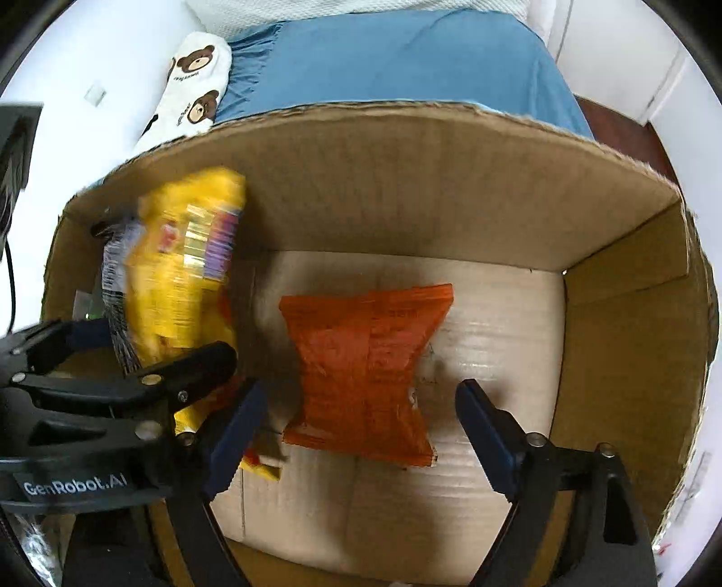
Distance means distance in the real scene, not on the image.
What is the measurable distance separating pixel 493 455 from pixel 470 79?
88.1cm

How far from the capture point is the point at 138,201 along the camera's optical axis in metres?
0.102

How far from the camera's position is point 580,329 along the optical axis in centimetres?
11.4

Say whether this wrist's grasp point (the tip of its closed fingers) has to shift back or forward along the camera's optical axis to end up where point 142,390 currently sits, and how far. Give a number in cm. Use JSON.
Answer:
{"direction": "back", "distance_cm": 7.3}

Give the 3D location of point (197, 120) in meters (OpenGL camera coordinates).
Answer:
(-0.592, 0.658, -0.696)

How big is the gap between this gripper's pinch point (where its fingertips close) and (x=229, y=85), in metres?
1.219

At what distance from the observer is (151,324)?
90mm

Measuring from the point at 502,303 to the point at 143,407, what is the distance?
0.172 meters

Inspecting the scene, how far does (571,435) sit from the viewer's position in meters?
0.104

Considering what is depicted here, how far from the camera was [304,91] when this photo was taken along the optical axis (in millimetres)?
663

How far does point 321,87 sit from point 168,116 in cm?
61.7

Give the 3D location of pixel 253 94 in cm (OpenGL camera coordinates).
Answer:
(-38.1, 73.5, -70.5)

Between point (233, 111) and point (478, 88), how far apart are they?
2.606ft

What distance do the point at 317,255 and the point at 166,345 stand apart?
0.106 metres

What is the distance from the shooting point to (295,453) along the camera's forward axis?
0.156m

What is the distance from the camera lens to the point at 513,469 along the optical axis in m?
0.057

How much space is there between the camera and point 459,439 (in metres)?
0.140

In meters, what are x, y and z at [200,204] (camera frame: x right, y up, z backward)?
(-0.066, 0.040, -0.092)

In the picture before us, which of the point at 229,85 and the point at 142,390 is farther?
the point at 229,85

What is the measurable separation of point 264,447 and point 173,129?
1.088 m

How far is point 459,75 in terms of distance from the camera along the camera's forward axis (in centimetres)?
55.8
